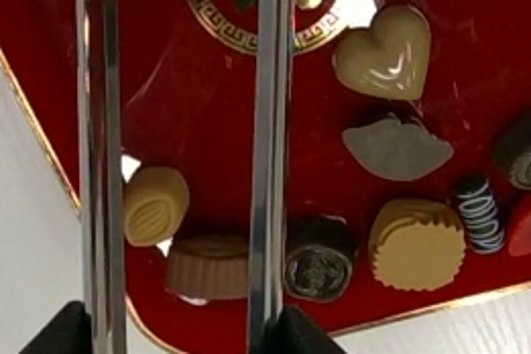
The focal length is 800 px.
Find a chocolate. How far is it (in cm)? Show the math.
Location: (322, 245)
Opposite edges: (317, 300), (324, 218)
Size in the image = sqrt((324 - 317)^2 + (300 - 218)^2) = 82 px
Actual size ≈ 2.7 cm
Depth = focal length * actual size / size in the image = 800 * 2.7 / 82 = 26.3 cm
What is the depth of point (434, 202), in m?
0.260
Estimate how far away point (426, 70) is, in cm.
23.6
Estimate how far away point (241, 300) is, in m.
0.278
